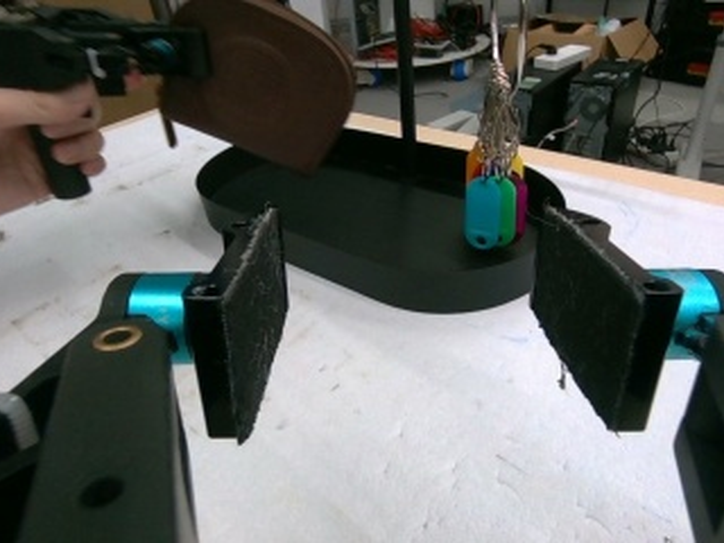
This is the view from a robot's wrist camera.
Of point column 127, row 177 and the brown half-disc located at column 261, row 78, which sits deeper in the scene?
(A) the brown half-disc located at column 261, row 78
(B) point column 127, row 177
(B) point column 127, row 177
Range to point column 365, row 437?
(A) 309 millimetres
(B) 157 millimetres
(C) 220 millimetres
(C) 220 millimetres
Length of the straight line joining point column 365, row 437 and the brown half-disc located at column 261, row 78?
(A) 413 millimetres
(B) 206 millimetres
(B) 206 millimetres
Distance of point column 596, row 306 relative to point column 297, row 80?
(A) 37 millimetres
(B) 243 millimetres
(C) 129 millimetres
(D) 69 millimetres
(B) 243 millimetres
Is point column 578, row 197 less than 300 millimetres away from where the picture was taken?
(A) No
(B) Yes
(A) No
